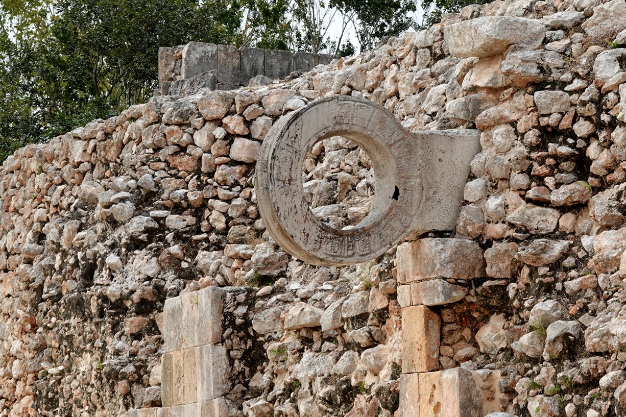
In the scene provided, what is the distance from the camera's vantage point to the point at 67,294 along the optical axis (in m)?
21.4

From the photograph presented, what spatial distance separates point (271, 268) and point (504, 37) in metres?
3.93

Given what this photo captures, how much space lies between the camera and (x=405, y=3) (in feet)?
121

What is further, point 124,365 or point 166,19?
point 166,19

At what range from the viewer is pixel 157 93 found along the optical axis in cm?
3357

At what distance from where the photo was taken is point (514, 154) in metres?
14.5

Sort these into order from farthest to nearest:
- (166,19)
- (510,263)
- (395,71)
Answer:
(166,19) > (395,71) > (510,263)

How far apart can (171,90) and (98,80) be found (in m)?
13.3

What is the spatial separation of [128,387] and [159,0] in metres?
15.4

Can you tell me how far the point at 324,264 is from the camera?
14245mm

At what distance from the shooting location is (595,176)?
553 inches

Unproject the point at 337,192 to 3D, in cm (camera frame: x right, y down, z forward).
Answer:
(17, -11, 1770)

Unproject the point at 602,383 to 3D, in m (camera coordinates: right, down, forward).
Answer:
(1.50, 0.91, 12.73)

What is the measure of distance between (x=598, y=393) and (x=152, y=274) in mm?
7034

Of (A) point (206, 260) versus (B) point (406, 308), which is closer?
(B) point (406, 308)

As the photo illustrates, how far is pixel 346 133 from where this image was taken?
567 inches

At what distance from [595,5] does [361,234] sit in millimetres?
2122

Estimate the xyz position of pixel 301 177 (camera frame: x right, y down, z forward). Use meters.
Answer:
(-0.06, -0.18, 13.90)

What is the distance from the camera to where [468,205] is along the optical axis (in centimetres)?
1492

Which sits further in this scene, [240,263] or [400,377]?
[240,263]

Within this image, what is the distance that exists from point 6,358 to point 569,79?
10351 millimetres

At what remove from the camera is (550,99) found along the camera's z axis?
14.4 m

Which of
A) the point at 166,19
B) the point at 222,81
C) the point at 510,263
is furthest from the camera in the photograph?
the point at 166,19
